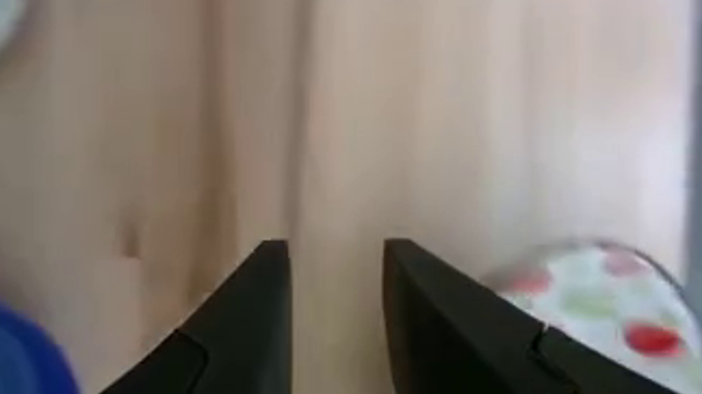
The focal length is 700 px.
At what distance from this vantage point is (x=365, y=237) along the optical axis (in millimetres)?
260

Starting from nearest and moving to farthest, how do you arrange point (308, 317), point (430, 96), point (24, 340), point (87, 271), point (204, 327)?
point (204, 327) → point (308, 317) → point (430, 96) → point (24, 340) → point (87, 271)

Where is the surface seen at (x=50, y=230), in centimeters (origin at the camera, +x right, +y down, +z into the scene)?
(-15.0, 1.7, 33.7)

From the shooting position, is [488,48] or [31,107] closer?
[488,48]

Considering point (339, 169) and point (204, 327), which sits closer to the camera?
point (204, 327)

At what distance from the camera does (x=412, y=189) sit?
0.268 m

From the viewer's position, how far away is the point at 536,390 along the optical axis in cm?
6.6

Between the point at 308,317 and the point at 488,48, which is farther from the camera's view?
the point at 488,48

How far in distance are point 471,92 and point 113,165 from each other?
0.186 meters

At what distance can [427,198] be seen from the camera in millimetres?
272

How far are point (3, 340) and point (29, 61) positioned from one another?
135 mm

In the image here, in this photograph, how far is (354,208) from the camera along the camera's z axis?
0.840 ft

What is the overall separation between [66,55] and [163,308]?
0.143 m

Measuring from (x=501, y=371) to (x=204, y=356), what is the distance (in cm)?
2.9

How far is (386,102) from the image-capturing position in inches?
10.24

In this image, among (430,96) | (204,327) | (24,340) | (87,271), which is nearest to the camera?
(204,327)

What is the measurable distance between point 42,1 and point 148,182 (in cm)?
10.6

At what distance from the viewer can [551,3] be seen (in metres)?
0.295

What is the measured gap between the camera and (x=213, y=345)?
69 mm

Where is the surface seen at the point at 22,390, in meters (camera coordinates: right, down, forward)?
(-0.158, 0.094, 0.326)

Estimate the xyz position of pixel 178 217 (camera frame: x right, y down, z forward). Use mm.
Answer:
(-94, 11, 373)

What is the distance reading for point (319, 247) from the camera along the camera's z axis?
0.250m

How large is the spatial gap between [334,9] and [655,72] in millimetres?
164
